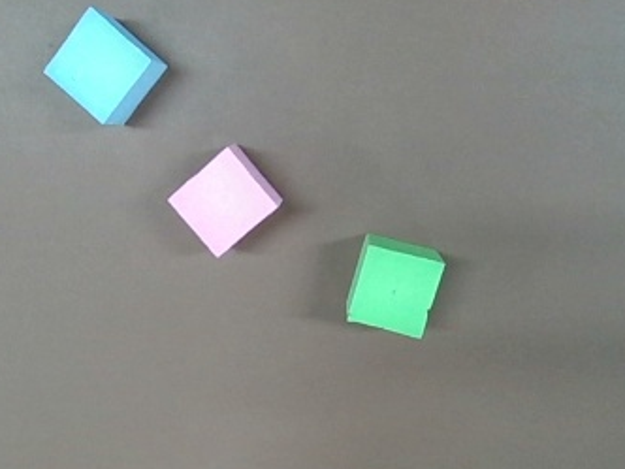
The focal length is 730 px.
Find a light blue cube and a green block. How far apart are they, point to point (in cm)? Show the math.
Light blue cube: pixel (102, 64), depth ≈ 53.7 cm
Green block: pixel (400, 275), depth ≈ 55.5 cm
Gap across the image ≈ 27.1 cm
Depth gap = 55.5 - 53.7 = 1.8 cm
Total distance = √(gap across the image² + depth gap²) = √(27.1² + 1.8²) = 27.2 cm
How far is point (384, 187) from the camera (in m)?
0.599
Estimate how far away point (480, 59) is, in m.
0.568
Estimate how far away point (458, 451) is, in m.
0.649
